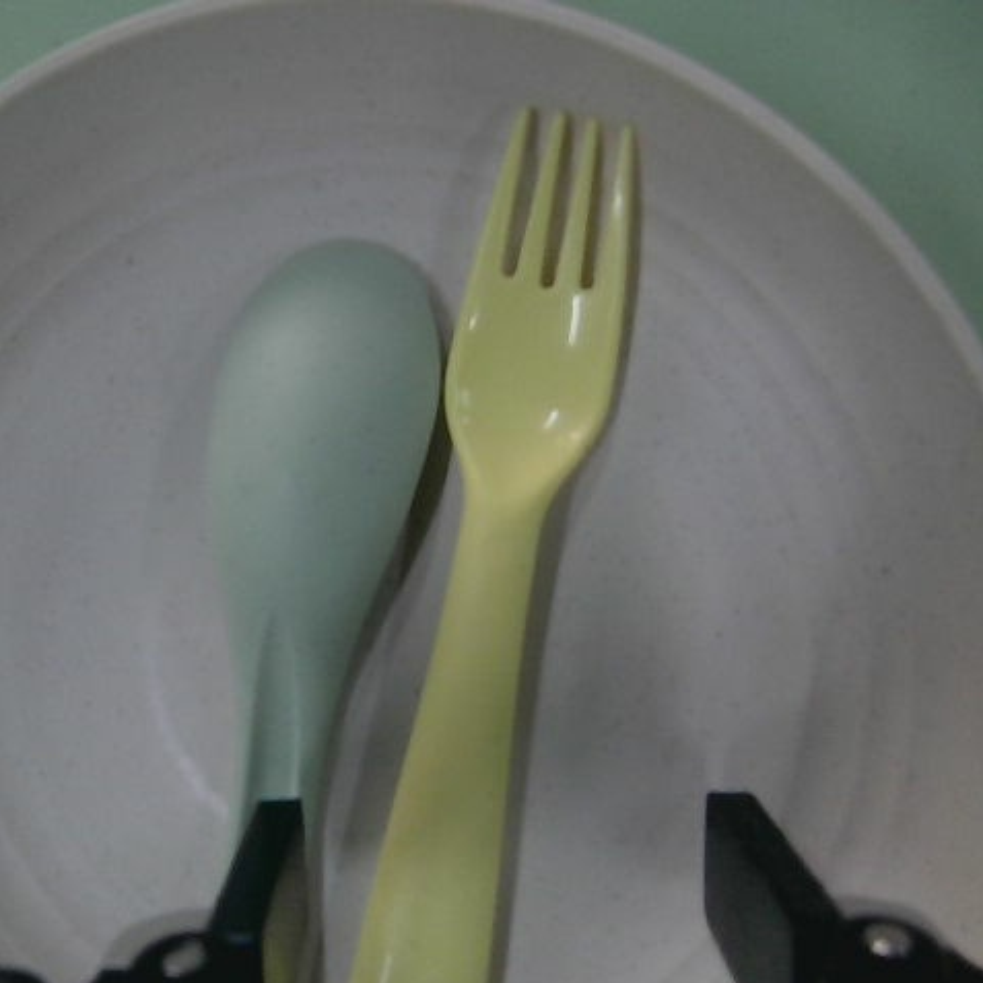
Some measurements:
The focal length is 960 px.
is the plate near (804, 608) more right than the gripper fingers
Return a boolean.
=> true
